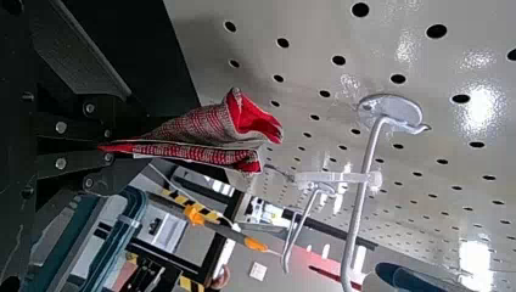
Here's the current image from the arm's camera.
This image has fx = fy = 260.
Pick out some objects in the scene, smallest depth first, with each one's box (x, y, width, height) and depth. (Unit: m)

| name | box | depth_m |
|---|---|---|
| white pegboard | [164, 0, 352, 291] | 0.141 |
| white metal hook | [341, 95, 90, 197] | 0.142 |
| white cable tie | [118, 214, 23, 15] | 0.203 |

